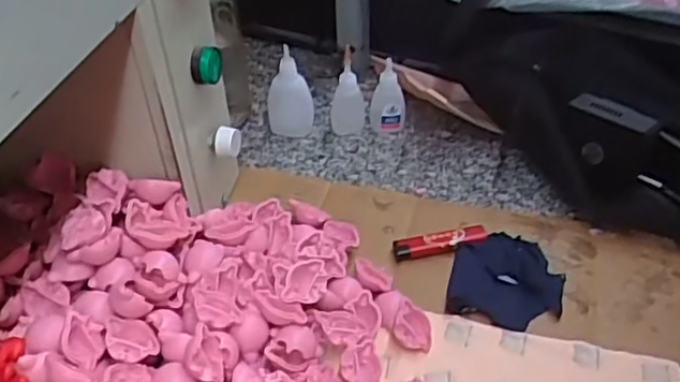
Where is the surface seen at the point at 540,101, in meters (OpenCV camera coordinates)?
(0.169, -0.076, 0.592)

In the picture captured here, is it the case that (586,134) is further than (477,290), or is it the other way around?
(586,134)

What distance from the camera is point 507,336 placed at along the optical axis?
1.614 feet

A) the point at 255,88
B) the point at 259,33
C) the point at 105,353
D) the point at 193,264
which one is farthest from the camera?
the point at 259,33

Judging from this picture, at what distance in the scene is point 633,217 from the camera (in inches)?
22.32

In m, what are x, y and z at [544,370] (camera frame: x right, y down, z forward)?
(0.138, 0.121, 0.471)

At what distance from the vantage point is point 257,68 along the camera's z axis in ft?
2.568

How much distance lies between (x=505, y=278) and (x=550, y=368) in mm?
77

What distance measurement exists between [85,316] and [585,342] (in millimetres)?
334

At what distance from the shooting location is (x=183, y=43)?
1.634 ft

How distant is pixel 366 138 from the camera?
682 mm

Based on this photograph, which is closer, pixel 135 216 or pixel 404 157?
pixel 135 216

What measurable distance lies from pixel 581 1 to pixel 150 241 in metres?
0.421

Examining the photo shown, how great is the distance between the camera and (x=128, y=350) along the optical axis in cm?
43.4

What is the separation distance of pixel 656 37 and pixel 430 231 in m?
0.247

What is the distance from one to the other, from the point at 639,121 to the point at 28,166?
1.586ft

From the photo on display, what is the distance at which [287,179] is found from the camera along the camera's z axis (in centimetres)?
63.9

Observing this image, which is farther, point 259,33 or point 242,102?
point 259,33

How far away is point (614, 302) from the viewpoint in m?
0.518

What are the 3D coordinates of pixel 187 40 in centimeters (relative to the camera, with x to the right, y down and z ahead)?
(-10.9, -10.8, 50.0)

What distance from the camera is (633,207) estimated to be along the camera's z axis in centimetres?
56.4

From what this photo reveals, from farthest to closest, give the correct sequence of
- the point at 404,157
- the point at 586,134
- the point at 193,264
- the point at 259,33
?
the point at 259,33
the point at 404,157
the point at 586,134
the point at 193,264

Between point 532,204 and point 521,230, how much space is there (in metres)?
0.045
